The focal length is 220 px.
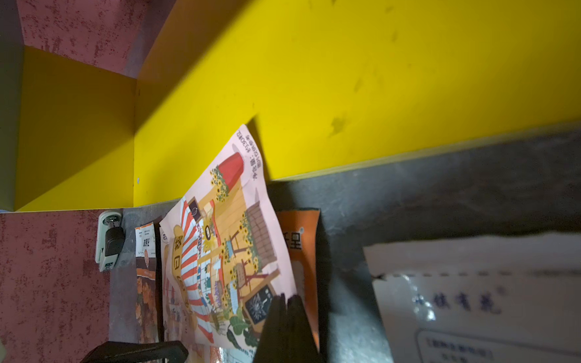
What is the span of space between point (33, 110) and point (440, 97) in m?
0.426

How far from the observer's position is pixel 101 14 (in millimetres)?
388

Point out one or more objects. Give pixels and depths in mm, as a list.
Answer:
- pink seed bag (219, 262): 152 mm

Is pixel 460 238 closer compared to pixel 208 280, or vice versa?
pixel 460 238

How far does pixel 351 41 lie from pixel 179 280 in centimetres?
22.4

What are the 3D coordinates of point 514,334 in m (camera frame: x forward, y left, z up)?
(0.063, -0.062, -0.040)

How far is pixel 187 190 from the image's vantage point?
192 mm

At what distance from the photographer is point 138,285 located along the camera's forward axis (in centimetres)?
33.7

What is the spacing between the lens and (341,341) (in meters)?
0.101

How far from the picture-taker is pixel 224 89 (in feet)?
0.516

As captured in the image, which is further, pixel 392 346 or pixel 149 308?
pixel 149 308

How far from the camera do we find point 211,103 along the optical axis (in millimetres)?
171

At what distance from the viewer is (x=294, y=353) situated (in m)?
0.065

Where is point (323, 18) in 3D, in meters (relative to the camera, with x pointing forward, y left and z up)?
(0.100, -0.014, 0.068)

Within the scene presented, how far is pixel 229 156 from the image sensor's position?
0.142m

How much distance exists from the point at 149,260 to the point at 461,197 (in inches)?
13.68

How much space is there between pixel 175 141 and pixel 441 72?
22.5 cm

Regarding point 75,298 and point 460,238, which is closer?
point 460,238
